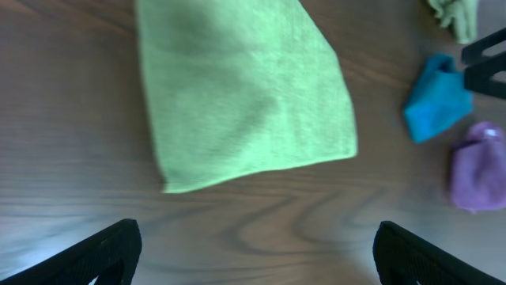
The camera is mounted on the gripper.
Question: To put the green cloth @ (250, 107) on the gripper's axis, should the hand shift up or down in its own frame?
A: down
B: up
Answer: A

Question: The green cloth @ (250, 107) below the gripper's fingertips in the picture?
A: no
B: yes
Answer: A

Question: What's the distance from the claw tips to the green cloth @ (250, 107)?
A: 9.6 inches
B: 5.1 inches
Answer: A

